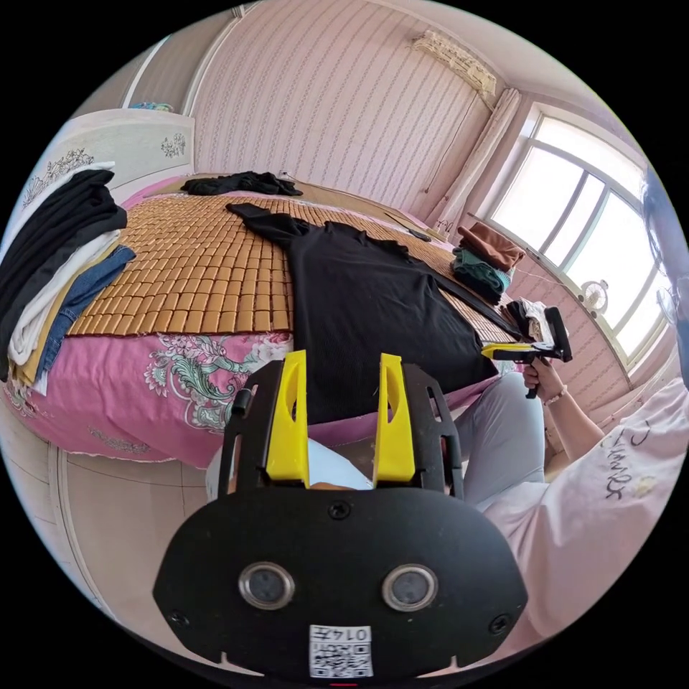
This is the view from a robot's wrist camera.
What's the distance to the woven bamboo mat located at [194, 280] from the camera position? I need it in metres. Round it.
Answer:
About 0.27 metres.
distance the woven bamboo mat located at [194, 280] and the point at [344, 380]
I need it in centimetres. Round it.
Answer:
About 30 centimetres.
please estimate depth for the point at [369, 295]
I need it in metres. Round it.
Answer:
About 0.40 metres.
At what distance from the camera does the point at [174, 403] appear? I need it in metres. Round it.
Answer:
About 0.18 metres.
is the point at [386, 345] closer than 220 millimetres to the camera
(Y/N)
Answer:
N.
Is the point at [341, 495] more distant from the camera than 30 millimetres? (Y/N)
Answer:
Y.
